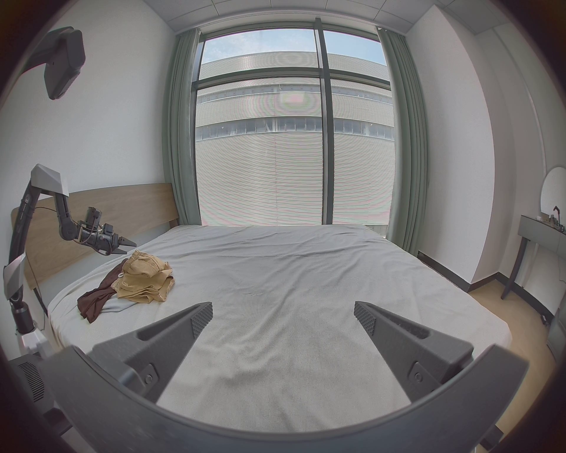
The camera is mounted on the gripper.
**Question:** What depth would a depth sensor at the camera report for the spot at pixel (167, 198)? Roughly is fine. Write numbers in words.
**Answer:** one hundred thirty-three centimetres

**Question:** Which of these two is further from the camera: the spot at pixel (246, 264), the spot at pixel (331, 103)?
**Answer:** the spot at pixel (331, 103)

**Question:** Between the spot at pixel (198, 255) and the spot at pixel (346, 103), what's the distance? Roughly is fine. Write numbers in words.
**Answer:** one hundred eighty-eight centimetres

